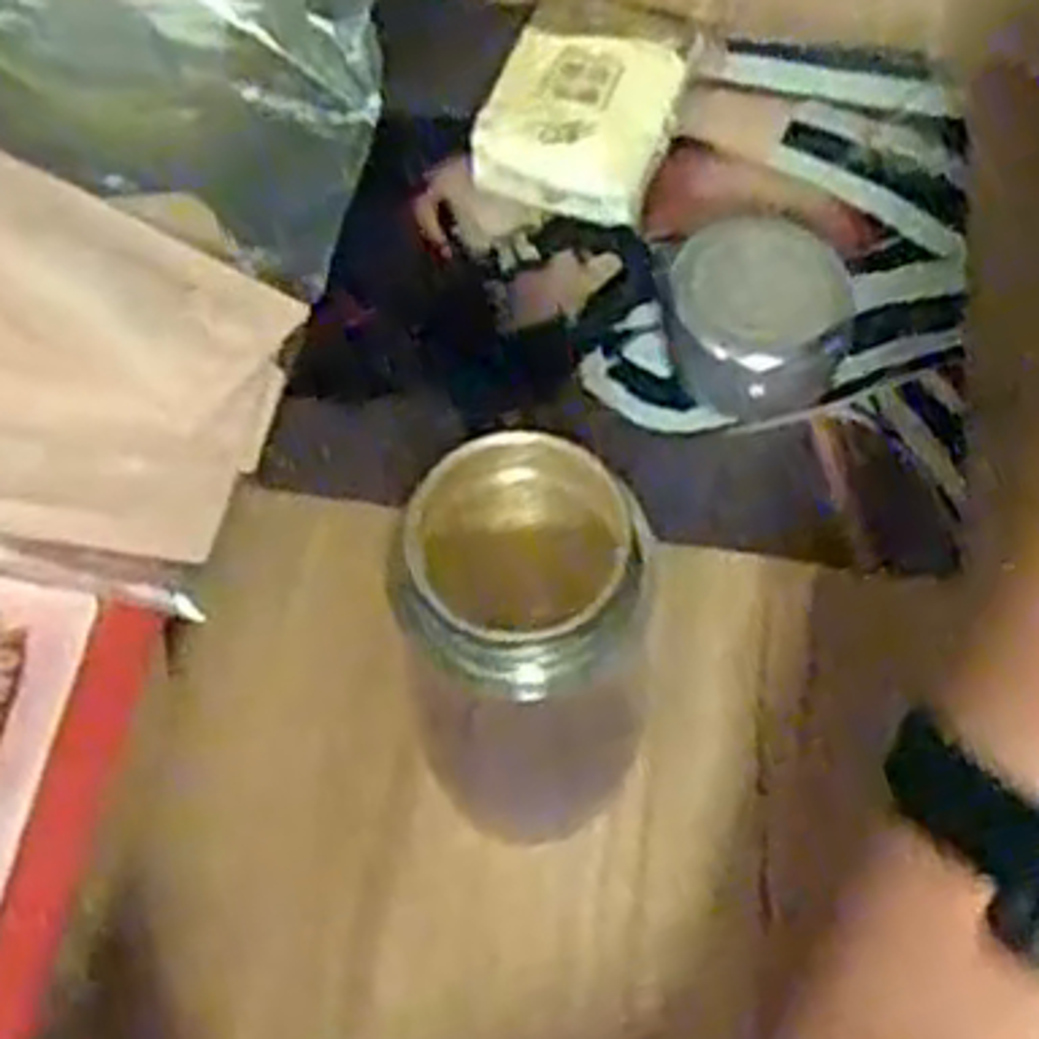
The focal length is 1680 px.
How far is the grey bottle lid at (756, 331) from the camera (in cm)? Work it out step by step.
Edge pixels: (753, 214), (753, 426)
Actual span ≈ 6.3 cm
Apparent span = 426 − 214 = 212 px
Depth = focal length × actual span / apparent span = 1680 × 6.3 / 212 = 49.9 cm
